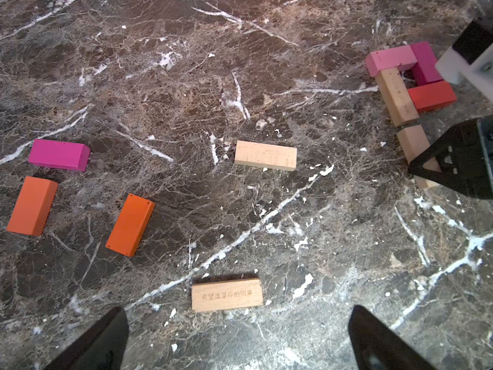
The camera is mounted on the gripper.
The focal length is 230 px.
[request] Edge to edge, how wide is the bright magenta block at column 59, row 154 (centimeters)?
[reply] 3.2 cm.
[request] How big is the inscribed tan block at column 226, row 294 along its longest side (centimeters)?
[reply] 7.4 cm.
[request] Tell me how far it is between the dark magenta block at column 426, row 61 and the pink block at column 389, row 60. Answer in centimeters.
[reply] 5.3 cm.
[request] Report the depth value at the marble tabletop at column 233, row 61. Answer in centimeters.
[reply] 32.5 cm.
